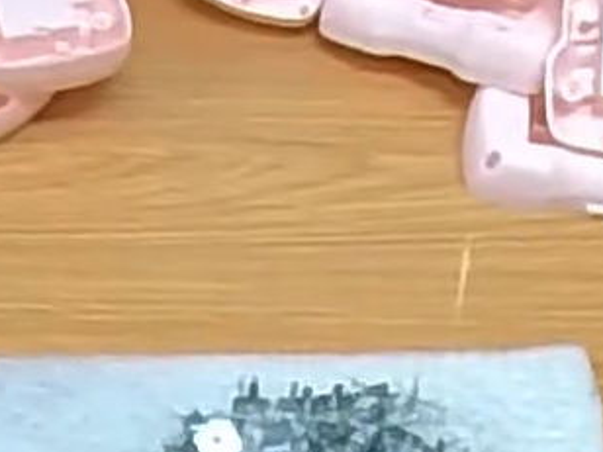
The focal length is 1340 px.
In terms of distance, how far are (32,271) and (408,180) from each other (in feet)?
0.416

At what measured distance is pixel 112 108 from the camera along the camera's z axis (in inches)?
18.14

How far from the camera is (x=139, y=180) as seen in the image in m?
0.437

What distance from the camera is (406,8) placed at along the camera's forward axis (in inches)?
18.32

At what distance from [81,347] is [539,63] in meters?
0.175

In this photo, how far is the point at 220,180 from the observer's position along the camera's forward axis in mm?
442

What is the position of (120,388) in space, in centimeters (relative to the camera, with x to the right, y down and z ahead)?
(-5.0, 4.5, 36.6)

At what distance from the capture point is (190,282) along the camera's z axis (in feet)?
1.344

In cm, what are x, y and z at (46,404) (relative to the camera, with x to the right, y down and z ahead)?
(-7.0, 4.9, 36.2)

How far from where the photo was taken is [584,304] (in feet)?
1.366

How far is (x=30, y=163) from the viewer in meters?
0.438

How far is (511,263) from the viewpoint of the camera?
42.8 cm

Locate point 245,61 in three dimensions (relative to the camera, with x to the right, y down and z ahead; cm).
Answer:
(-2.0, -5.9, 48.3)

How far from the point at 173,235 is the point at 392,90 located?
101 mm

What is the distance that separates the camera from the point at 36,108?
0.450m
